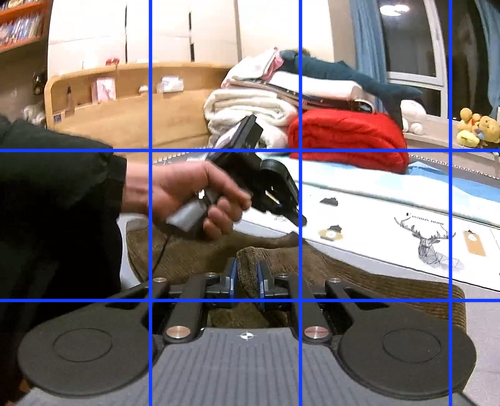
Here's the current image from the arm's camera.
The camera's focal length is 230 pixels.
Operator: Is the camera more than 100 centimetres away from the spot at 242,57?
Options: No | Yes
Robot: Yes
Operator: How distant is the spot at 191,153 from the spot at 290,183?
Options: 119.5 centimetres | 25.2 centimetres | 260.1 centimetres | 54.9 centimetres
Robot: 119.5 centimetres
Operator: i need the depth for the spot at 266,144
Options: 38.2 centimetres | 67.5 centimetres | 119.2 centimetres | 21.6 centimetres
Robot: 119.2 centimetres
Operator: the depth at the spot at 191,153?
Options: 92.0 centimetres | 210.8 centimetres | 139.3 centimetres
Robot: 139.3 centimetres
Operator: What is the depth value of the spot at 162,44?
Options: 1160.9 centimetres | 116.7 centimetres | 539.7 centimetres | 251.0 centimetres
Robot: 116.7 centimetres
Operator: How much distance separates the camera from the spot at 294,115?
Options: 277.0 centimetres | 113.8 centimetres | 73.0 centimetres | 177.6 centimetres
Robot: 113.8 centimetres
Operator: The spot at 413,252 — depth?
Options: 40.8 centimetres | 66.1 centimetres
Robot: 40.8 centimetres
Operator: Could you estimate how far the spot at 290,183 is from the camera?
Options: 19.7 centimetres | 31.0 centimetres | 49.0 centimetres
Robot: 31.0 centimetres
